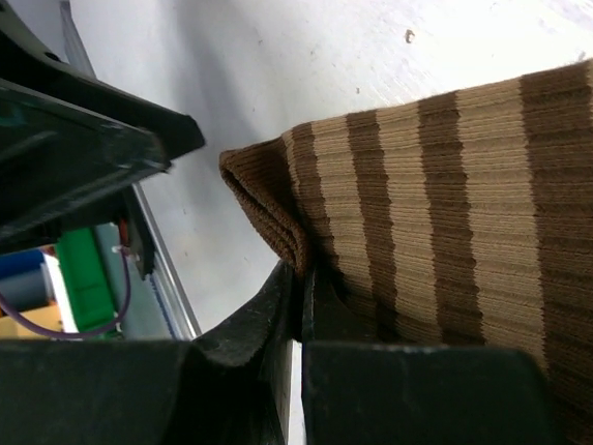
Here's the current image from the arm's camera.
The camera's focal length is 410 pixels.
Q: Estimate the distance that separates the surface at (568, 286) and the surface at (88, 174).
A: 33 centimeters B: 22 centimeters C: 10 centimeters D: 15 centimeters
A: D
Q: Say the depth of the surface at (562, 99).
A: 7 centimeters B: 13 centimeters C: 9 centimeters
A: A
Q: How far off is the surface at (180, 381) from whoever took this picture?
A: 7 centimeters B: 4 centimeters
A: B
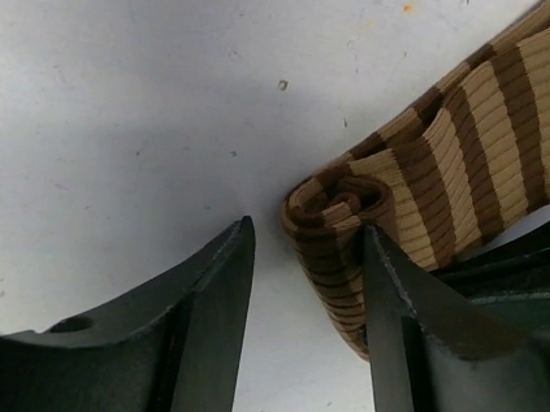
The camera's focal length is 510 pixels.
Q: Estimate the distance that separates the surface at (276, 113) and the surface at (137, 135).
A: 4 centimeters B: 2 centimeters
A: A
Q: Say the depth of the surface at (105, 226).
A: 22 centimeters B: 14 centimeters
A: B
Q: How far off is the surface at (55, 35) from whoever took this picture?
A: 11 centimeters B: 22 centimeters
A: A
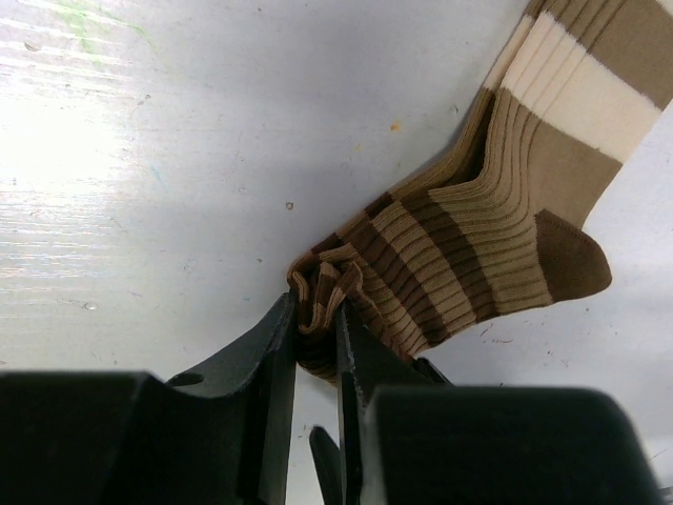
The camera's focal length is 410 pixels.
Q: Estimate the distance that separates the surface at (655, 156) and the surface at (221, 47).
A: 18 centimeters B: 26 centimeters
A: A
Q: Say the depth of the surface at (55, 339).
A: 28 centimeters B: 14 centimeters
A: B
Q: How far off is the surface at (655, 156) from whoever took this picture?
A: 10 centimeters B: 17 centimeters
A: B
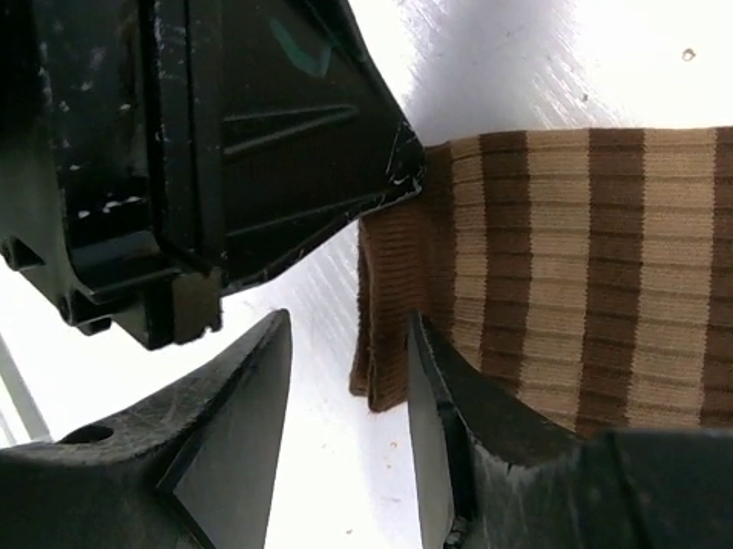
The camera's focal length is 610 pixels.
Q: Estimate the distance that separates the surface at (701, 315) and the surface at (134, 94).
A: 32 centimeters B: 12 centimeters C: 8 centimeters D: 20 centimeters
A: B
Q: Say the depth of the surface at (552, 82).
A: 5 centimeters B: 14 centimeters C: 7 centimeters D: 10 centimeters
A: B
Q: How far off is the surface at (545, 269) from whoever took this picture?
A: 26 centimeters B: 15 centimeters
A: B
